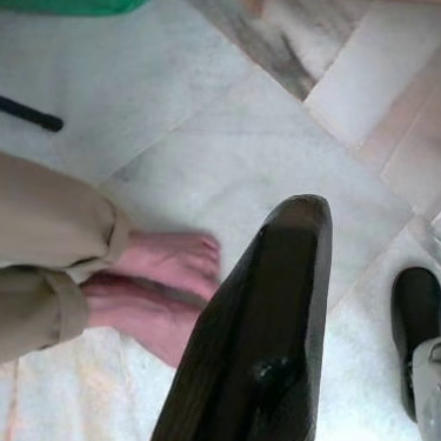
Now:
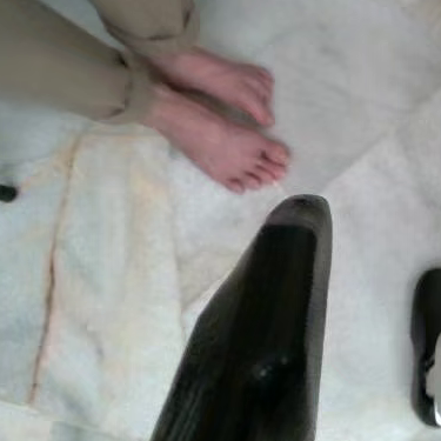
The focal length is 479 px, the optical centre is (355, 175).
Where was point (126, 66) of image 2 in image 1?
[53, 292]
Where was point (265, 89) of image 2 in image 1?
[211, 263]
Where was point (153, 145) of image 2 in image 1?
[101, 332]
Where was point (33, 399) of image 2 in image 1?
out of view
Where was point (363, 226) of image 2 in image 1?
[332, 397]
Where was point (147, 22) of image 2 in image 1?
[64, 260]
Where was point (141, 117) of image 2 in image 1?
[78, 331]
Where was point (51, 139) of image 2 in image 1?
out of view
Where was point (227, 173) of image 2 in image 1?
hidden
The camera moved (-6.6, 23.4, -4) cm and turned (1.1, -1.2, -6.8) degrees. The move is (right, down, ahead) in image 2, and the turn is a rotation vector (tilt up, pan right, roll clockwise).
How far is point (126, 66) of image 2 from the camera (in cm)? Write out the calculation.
In image 1: (53, 292)
Lens distortion: small
Corrected for the turn = (53, 292) rotated by (-1.1, 1.2, 6.8) degrees = (54, 264)
Shift in y = 264 - 66 = 198 px
Pixels from centre = 264 - 175 = 89 px
Depth = (focal length * move down - pixels from centre * move ahead) / shift = (479 * 23.4 - 89 * (-4)) / 198 = (11208.6 - (-356)) / 198 = 11564.6 / 198 = 58.4 cm
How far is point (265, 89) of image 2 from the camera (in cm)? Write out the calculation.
In image 1: (211, 263)
Lens distortion: small
Corrected for the turn = (211, 263) rotated by (-1.1, 1.2, 6.8) degrees = (211, 255)
Shift in y = 255 - 89 = 166 px
Pixels from centre = 255 - 175 = 80 px
Depth = (focal length * move down - pixels from centre * move ahead) / shift = (479 * 23.4 - 80 * (-4)) / 166 = (11208.6 - (-320)) / 166 = 11528.6 / 166 = 69.4 cm
